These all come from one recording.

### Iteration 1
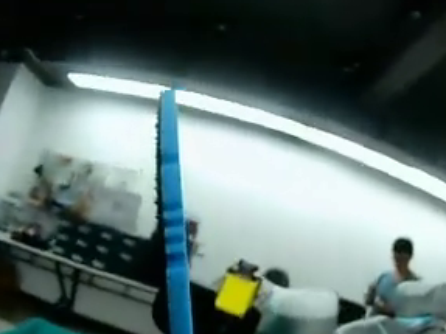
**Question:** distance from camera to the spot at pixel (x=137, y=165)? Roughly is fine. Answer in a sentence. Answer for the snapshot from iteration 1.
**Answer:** The z-distance from the camera to the spot at pixel (x=137, y=165) is 332 cm.


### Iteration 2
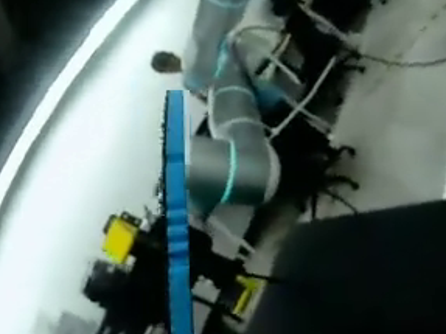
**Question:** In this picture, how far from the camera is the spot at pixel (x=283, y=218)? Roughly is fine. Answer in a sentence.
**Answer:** Relative to the camera, the spot at pixel (x=283, y=218) sits at a depth of 299 cm.


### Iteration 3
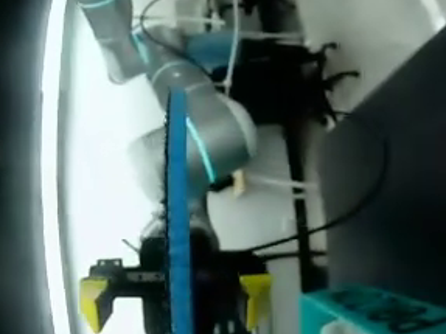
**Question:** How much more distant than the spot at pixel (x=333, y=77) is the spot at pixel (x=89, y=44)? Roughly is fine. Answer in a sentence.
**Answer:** With the spot at pixel (x=333, y=77) set to zero depth, the spot at pixel (x=89, y=44) sits at 124 cm.

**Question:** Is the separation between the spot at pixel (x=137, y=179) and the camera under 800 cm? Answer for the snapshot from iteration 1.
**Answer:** yes

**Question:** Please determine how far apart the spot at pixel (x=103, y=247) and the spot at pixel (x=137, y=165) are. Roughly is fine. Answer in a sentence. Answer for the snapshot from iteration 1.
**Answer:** The 3D distance between the spot at pixel (x=103, y=247) and the spot at pixel (x=137, y=165) comes to 98 cm.


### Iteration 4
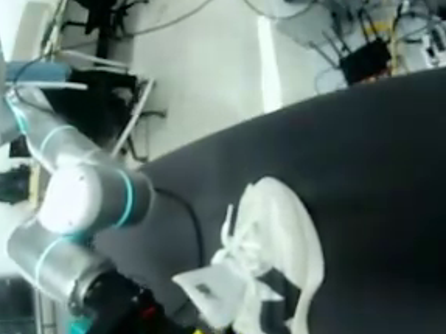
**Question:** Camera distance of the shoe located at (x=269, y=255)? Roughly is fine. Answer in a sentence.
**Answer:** The shoe located at (x=269, y=255) has a depth from the camera of 37 cm.

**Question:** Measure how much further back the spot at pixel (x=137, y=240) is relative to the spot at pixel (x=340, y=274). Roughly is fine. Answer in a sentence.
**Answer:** The camera's distance to the spot at pixel (x=137, y=240) is greater than its distance to the spot at pixel (x=340, y=274) by 41 cm.

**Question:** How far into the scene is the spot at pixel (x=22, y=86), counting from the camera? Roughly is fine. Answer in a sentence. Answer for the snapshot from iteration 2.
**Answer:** The distance between the camera and the spot at pixel (x=22, y=86) comes out to 274 cm.

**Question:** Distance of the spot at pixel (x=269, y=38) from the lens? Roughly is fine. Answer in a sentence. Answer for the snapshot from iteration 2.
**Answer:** The distance between the lens and the spot at pixel (x=269, y=38) is 403 cm.

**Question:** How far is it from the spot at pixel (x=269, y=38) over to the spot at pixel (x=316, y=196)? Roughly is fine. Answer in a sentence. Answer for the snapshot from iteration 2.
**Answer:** In the real scene, the spot at pixel (x=269, y=38) and the spot at pixel (x=316, y=196) are separated by 249 cm, point to point.

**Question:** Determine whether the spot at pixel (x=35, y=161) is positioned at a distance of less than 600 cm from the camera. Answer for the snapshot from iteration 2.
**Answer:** yes

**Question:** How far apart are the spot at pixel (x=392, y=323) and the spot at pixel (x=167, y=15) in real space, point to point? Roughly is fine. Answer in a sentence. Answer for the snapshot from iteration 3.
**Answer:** Between the spot at pixel (x=392, y=323) and the spot at pixel (x=167, y=15), the distance is 406 cm.

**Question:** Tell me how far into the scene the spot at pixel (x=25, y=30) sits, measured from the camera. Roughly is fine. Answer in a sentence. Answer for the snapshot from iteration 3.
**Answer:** The camera depth at the spot at pixel (x=25, y=30) is 316 cm.

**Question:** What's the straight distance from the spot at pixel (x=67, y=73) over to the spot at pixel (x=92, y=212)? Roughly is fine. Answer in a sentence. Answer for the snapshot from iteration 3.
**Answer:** The distance of the spot at pixel (x=67, y=73) from the spot at pixel (x=92, y=212) is about 167 cm.

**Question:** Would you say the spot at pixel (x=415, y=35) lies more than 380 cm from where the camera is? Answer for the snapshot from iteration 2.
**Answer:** no

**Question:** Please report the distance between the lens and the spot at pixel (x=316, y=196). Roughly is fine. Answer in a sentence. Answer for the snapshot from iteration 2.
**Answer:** The spot at pixel (x=316, y=196) lies at roughly 243 cm from the camera.

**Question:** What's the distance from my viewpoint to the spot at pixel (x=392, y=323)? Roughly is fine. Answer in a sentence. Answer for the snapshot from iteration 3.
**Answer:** Along the camera's viewing axis, the spot at pixel (x=392, y=323) is 36 cm out.

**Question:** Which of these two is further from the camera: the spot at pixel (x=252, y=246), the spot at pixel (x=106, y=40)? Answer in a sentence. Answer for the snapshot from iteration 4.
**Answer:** Seen from the camera, of the spot at pixel (x=252, y=246) and the spot at pixel (x=106, y=40) the further one is the spot at pixel (x=106, y=40).

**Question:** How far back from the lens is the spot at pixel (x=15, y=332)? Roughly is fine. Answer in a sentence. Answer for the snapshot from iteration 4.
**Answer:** The camera depth at the spot at pixel (x=15, y=332) is 209 cm.

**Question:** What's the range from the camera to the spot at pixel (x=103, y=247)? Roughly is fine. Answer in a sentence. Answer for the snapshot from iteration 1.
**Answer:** Looking through the camera, the spot at pixel (x=103, y=247) is about 266 cm away.

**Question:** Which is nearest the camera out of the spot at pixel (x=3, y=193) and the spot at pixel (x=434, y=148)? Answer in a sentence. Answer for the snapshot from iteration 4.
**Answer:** Looking at the spot at pixel (x=3, y=193) and the spot at pixel (x=434, y=148), what sits nearer the lens is the spot at pixel (x=434, y=148).

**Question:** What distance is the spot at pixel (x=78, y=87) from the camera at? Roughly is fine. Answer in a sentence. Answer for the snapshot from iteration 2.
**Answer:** From the lens, the spot at pixel (x=78, y=87) is about 322 cm away.

